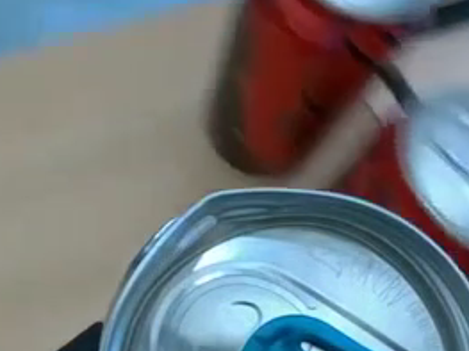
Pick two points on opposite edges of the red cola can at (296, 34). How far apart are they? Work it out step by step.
True span ≈ 5.8 cm
Opposite edges: (238, 16), (383, 61)
Span in pixels = √((383 − 238)² + (61 − 16)²) = 152 px
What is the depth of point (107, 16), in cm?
144.8
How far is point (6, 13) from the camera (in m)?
1.41
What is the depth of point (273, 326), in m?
0.07
